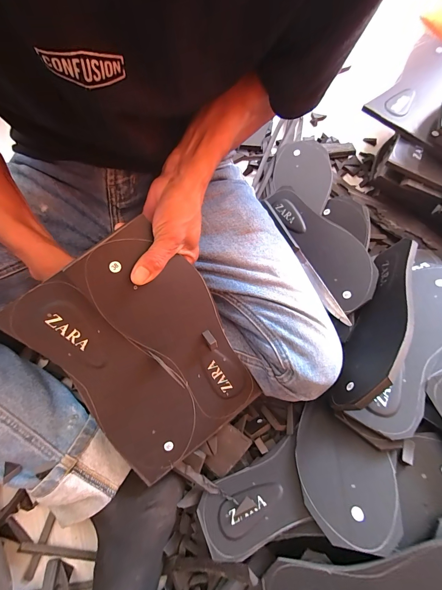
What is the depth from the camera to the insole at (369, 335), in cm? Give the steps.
Edge pixels: (413, 240), (352, 410)
Actual size parallel to the image plane ≈ 22.3 cm
Apparent size = √((413 − 352)² + (410 − 240)²) = 181 px
Focal length ≈ 270 px
Distance from the camera = focal length × actual size / apparent size = 270 × 22.3 / 181 = 33.3 cm
